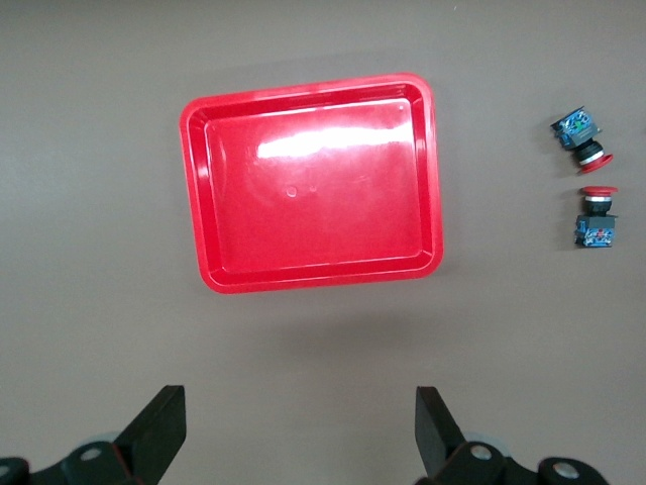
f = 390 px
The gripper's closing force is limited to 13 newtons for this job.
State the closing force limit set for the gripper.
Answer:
The closing force limit is 13 newtons.
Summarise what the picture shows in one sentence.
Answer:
The picture shows a shiny red tray and two small multicoloured objects on a grey surface, with dark gripper fingers at the bottom.
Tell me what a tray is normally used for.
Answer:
A tray is normally used for holding or carrying items.
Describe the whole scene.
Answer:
A glossy red tray with rounded corners lies on a plain grey surface. To its right are two small objects with blue, black, white and red parts. Two dark gripper fingers reach in from the bottom edge.
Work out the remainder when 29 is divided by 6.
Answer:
The remainder is 5.
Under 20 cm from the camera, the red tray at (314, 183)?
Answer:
no
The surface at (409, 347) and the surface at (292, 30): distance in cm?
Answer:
approx. 46.4 cm
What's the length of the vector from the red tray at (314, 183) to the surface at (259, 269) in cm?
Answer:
approx. 14.5 cm
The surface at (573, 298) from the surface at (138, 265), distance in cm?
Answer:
approx. 62.3 cm
